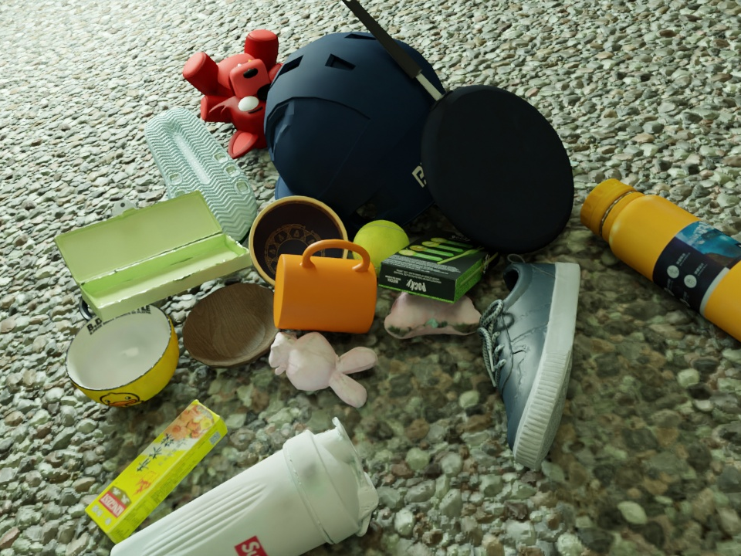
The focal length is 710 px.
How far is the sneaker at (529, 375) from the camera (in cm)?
66.3
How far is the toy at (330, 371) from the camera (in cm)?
72.2
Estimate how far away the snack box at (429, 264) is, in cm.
74.8
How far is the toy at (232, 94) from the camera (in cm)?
104.5
